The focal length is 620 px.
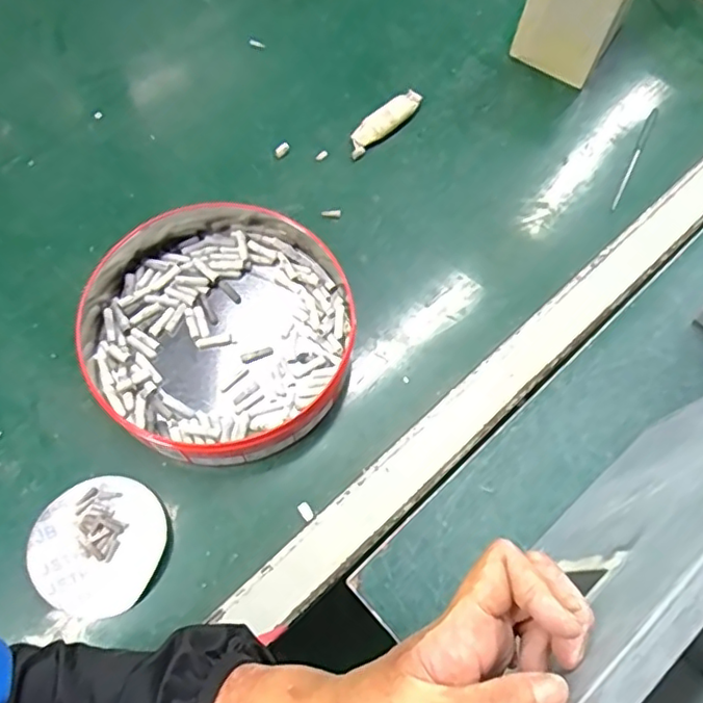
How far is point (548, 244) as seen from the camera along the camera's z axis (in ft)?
2.172

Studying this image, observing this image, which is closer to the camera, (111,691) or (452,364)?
(111,691)

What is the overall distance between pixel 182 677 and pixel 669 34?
88.6 cm

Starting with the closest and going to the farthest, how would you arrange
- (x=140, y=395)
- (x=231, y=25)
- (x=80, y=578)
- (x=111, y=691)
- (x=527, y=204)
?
(x=111, y=691)
(x=80, y=578)
(x=140, y=395)
(x=527, y=204)
(x=231, y=25)

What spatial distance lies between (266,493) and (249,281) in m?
0.220

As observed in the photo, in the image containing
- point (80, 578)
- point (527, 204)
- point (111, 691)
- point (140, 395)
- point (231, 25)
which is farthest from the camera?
point (231, 25)

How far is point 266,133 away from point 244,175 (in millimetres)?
59

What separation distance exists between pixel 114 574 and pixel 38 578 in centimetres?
6.2

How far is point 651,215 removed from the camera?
666mm

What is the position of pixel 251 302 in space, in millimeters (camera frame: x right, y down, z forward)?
(-104, -51, 641)

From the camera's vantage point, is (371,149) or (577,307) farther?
(371,149)

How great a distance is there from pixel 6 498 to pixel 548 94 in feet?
2.376

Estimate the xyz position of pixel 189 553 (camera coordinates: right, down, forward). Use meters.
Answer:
(-0.144, 0.180, 0.551)

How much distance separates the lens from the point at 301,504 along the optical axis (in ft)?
1.868

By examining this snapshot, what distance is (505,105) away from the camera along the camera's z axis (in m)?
0.731

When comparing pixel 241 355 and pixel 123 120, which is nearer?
pixel 241 355

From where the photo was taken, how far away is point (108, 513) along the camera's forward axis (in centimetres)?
56.2

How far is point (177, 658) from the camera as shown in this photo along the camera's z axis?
28.9 centimetres

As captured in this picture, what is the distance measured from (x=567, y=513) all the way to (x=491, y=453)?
0.083 meters

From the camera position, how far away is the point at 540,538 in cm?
55.2

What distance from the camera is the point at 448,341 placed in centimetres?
62.3

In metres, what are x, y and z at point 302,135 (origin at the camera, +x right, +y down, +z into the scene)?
(-0.057, -0.251, 0.718)

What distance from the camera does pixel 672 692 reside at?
0.514 m
